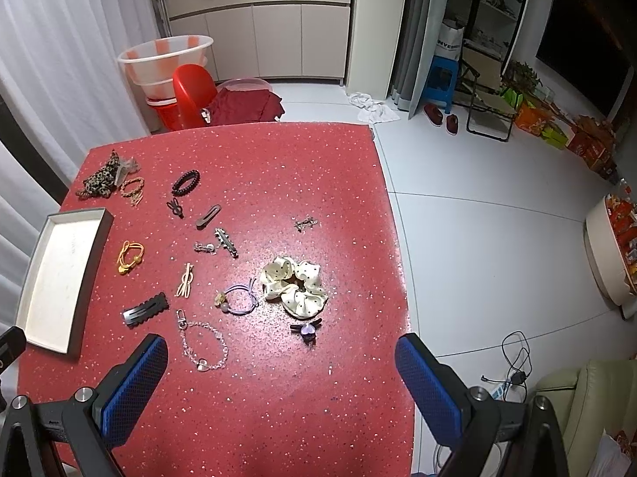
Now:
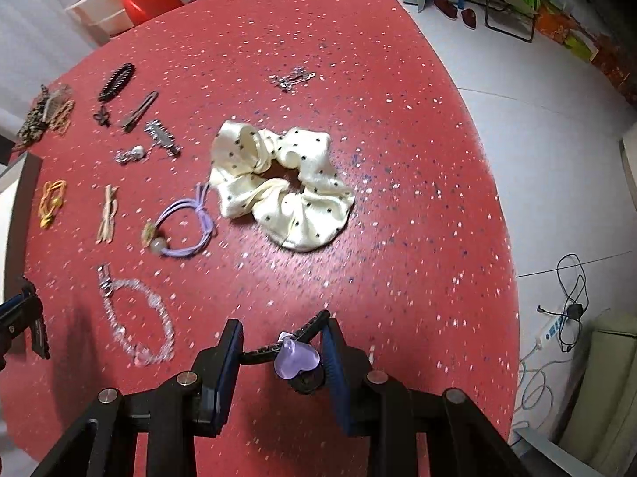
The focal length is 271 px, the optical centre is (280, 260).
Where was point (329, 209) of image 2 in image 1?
[315, 301]
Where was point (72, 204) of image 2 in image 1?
[150, 264]
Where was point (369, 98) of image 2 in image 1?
[344, 240]
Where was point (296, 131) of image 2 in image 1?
[306, 263]
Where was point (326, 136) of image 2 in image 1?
[319, 267]
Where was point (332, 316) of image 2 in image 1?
[312, 350]
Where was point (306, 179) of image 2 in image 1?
[307, 287]
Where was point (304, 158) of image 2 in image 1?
[308, 277]
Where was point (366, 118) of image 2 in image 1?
[339, 253]
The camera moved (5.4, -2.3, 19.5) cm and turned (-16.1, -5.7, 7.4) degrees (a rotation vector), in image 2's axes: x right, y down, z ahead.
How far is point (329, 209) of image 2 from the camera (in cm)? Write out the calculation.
Match in image 1: (315, 301)
Lens distortion: small
With the camera's turn undone = (315, 301) rotated by (16.1, 5.7, -7.4) degrees = (343, 218)
Parallax in x = 343 - 329 = 14 px
Pixels from centre = 343 - 280 = 63 px
Depth = (focal length * move right - pixels from centre * move ahead) / parallax = (271 * 5.4 - 63 * 19.5) / 14 = (1463.4 - 1228.5) / 14 = 234.9 / 14 = 16.8 cm
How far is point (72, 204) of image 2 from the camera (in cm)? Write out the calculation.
Match in image 1: (150, 264)
Lens distortion: too large to triangulate
Depth: about 23.3 cm
